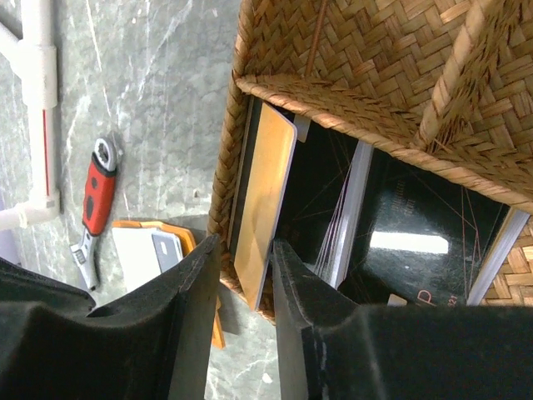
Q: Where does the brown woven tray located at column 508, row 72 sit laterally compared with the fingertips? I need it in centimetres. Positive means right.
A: 10
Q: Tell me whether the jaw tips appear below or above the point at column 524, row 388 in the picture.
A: above
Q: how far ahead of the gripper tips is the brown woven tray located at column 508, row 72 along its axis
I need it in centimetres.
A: 4
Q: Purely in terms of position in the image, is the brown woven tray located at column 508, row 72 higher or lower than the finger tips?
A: higher
